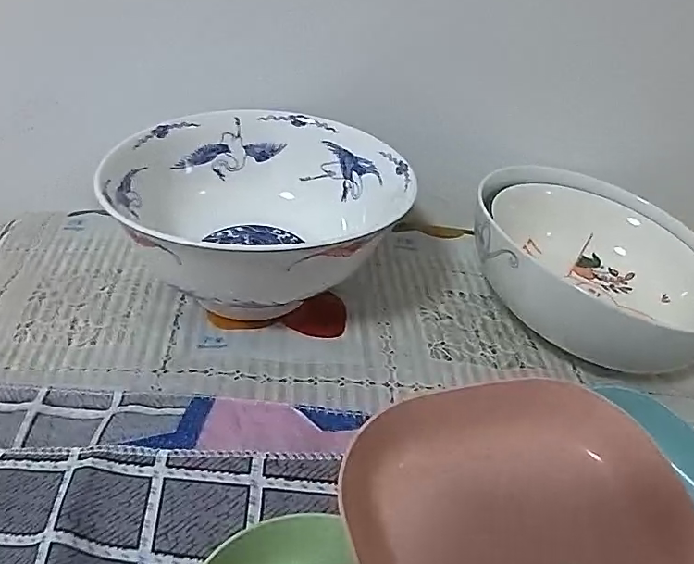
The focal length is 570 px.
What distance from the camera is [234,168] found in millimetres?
393

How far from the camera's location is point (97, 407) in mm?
261

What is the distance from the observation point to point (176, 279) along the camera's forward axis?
281 mm

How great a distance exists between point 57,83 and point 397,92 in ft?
0.817

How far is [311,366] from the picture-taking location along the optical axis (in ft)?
1.009

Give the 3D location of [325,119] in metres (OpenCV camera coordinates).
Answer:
(-0.015, -0.114, 0.388)

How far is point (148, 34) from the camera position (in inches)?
14.32

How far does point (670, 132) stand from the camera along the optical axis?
16.65 inches

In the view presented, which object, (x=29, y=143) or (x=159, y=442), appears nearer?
(x=159, y=442)

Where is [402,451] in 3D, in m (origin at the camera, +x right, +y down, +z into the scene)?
(0.021, 0.064, 0.209)

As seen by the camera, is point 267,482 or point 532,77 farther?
point 532,77

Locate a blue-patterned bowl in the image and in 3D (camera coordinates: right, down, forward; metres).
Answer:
(259,216), at (-0.060, -0.047, 0.392)

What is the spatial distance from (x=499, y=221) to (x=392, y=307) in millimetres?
102

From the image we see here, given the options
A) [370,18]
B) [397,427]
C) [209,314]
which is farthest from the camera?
[370,18]

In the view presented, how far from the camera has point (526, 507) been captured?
0.204 meters

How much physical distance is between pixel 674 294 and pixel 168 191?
0.368 metres

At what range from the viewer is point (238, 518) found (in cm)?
21.5

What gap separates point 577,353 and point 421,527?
17.1cm
